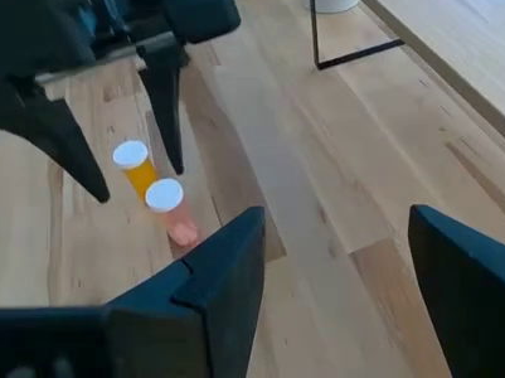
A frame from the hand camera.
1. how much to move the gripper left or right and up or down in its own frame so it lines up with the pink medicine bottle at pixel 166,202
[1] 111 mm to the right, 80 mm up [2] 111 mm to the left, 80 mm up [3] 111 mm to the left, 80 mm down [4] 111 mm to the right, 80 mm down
[3]
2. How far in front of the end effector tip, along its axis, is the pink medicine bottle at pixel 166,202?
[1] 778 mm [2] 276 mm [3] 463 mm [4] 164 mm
[4]
